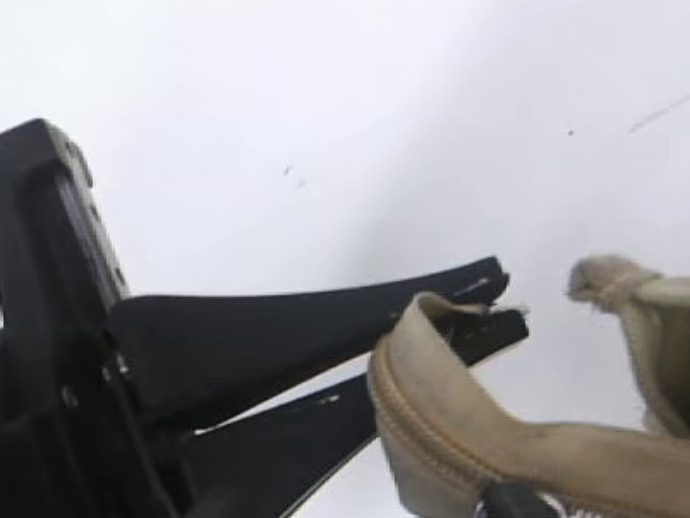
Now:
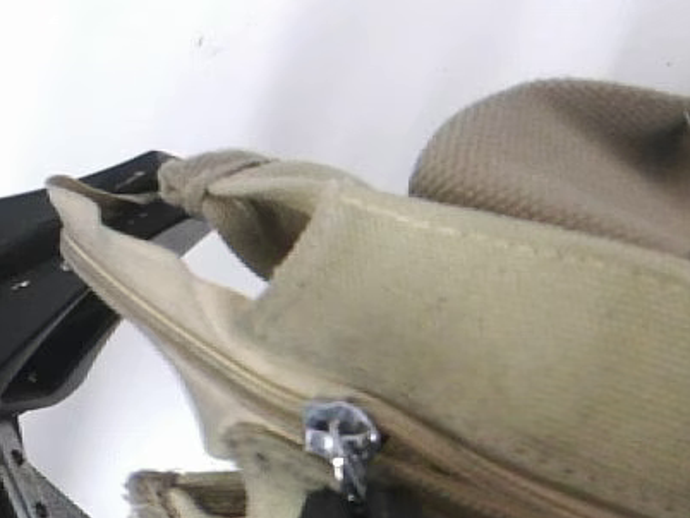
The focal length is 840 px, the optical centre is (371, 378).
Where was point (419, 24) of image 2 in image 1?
[543, 170]
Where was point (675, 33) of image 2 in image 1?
out of view
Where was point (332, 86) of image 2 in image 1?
[437, 220]
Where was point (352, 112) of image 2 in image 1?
[458, 247]
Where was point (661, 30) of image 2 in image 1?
out of view
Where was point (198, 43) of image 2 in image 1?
[283, 162]
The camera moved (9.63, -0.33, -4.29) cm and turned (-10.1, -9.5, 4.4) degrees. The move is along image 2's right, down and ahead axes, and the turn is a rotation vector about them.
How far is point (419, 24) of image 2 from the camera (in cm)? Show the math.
Same point in image 1: (543, 170)
Lens distortion: small
Corrected for the turn = (543, 170) rotated by (10.1, 9.5, -4.4) degrees = (687, -32)
Parallax in x = 687 - 419 = 268 px
Pixels from centre = 687 - 371 = 316 px
Depth = (focal length * move right - pixels from centre * move ahead) / parallax = (840 * 9.63 - 316 * (-4.29)) / 268 = (8089.2 - (-1355.64)) / 268 = 9444.84 / 268 = 35.2 cm
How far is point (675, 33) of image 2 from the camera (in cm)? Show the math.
Same point in image 1: out of view, so can't triangulate
Depth ≈ 30.6 cm
